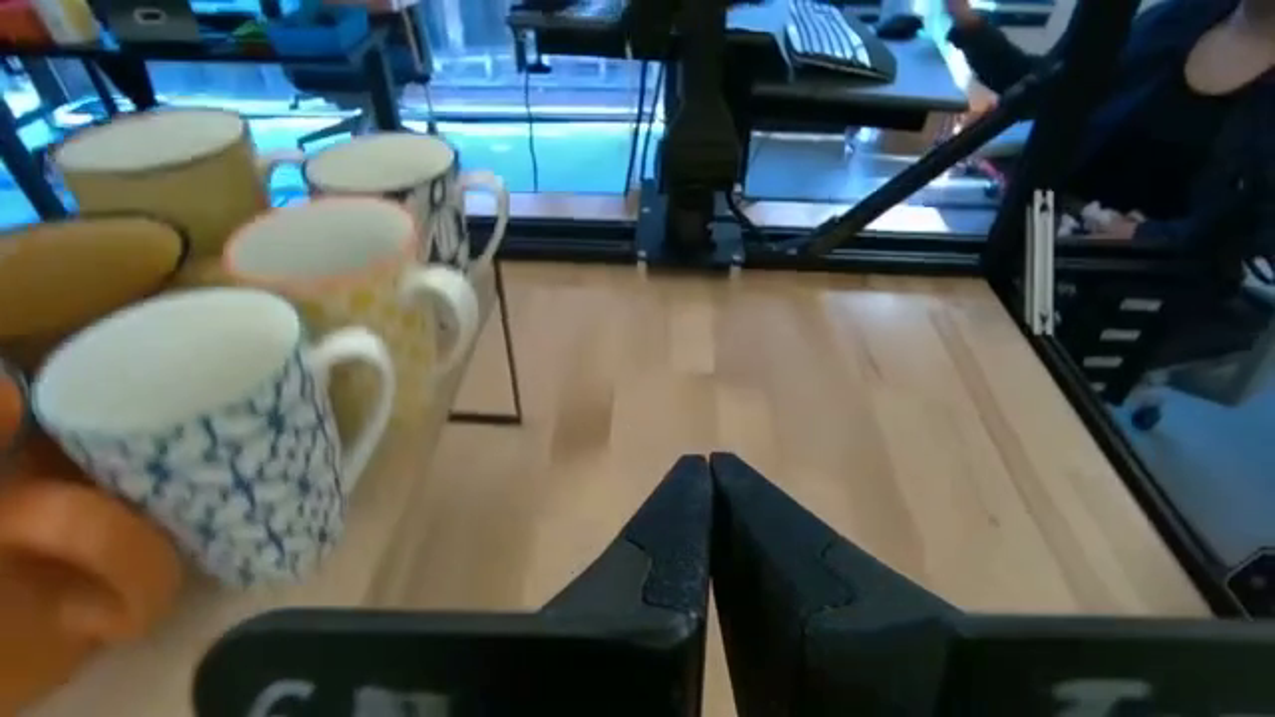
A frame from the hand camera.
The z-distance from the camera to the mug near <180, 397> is 23.0cm.
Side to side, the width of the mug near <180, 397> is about 11.3cm.
